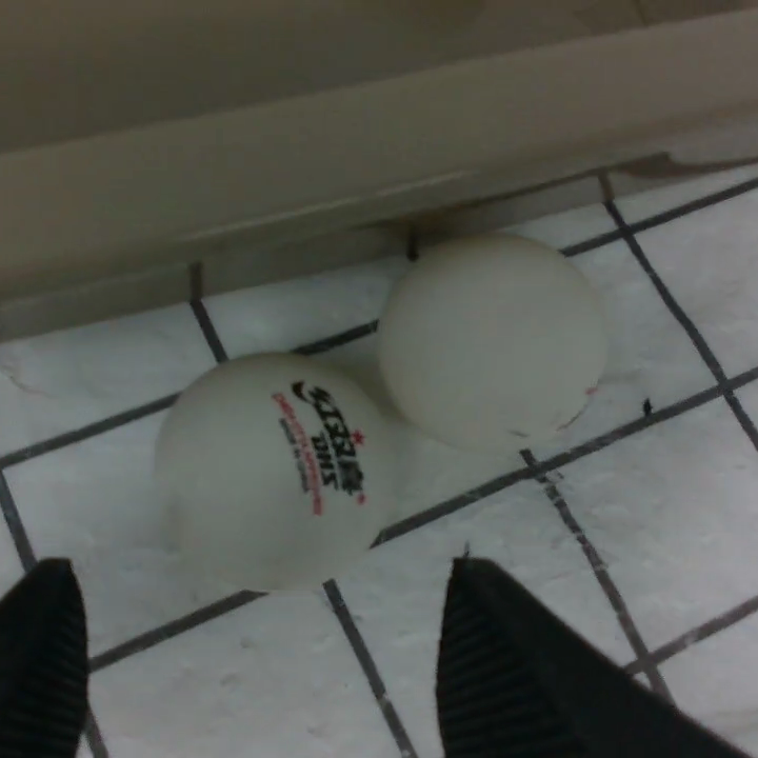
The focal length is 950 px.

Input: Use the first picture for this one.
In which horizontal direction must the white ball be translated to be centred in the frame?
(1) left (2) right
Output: 1
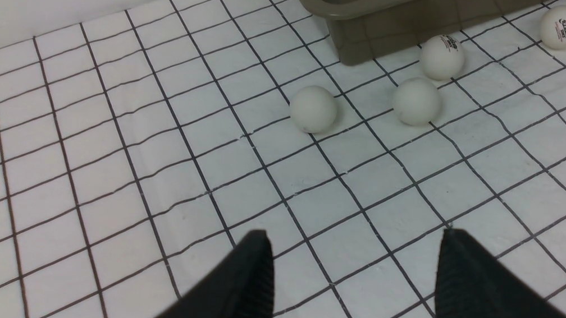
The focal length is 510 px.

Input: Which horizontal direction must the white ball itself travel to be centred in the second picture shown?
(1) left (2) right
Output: 1
